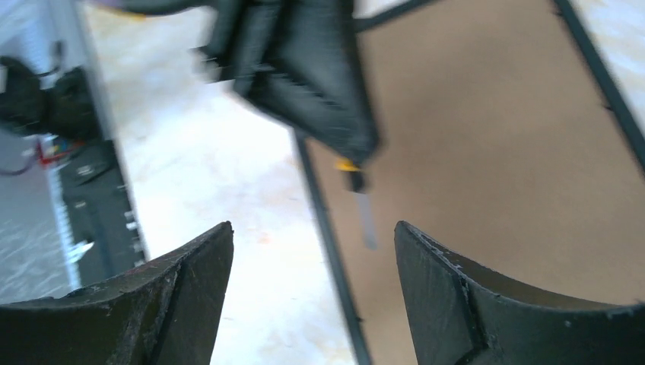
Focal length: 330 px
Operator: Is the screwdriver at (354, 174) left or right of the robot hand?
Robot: right
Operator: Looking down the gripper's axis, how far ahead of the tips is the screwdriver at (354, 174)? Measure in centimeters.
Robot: 5.5
